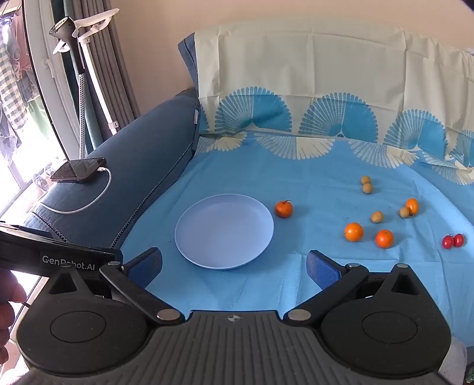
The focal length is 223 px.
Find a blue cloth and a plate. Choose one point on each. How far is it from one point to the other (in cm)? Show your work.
Blue cloth: pixel (266, 166), depth ~ 60.8 cm
Plate: pixel (224, 231), depth ~ 44.9 cm
Offset across the image ~ 19.2 cm
Depth offset = 60.8 - 44.9 = 15.9 cm
Straight-line distance = sqrt(offset across the image**2 + depth offset**2) = sqrt(19.2**2 + 15.9**2) = 24.9 cm
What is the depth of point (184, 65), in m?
0.837
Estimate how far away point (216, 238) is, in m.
0.438
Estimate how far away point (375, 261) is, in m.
0.340
